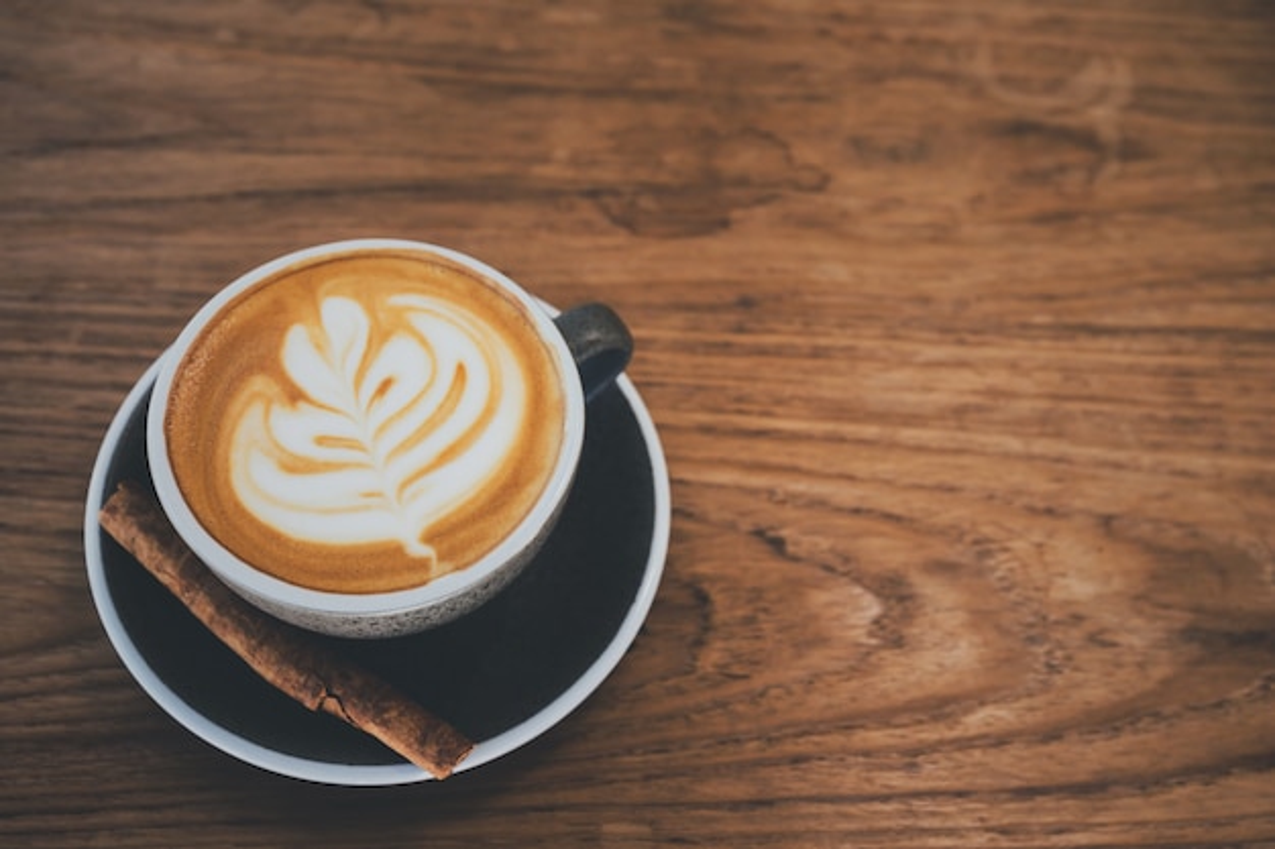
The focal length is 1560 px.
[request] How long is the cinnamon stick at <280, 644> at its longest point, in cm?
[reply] roughly 10.6 cm
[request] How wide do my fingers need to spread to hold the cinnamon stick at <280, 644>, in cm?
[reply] roughly 1.4 cm
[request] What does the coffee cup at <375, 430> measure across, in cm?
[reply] roughly 9.6 cm
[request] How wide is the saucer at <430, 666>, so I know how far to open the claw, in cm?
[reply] roughly 13.7 cm
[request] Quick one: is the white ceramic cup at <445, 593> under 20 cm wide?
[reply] yes
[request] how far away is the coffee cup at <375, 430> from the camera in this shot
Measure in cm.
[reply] roughly 38.6 cm
